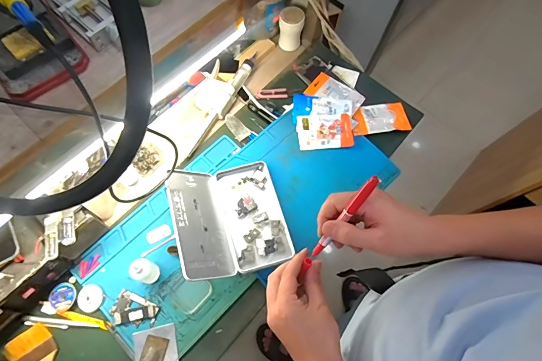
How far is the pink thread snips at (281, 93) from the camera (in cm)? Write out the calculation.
Edge pixels: (255, 94), (301, 92)
Physical size ≈ 10.1 cm
Apparent size = √((301 - 255)² + (94 - 92)²) = 46 px
Focal length ≈ 340 px
Distance from the camera = focal length · physical size / apparent size = 340 · 10.1 / 46 = 74.7 cm
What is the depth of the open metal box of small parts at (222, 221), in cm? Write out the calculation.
Edge pixels: (223, 170), (244, 273)
Physical size ≈ 18.5 cm
Apparent size = √((244 - 223)² + (273 - 170)²) = 105 px
Distance from the camera = focal length · physical size / apparent size = 340 · 18.5 / 105 = 59.9 cm
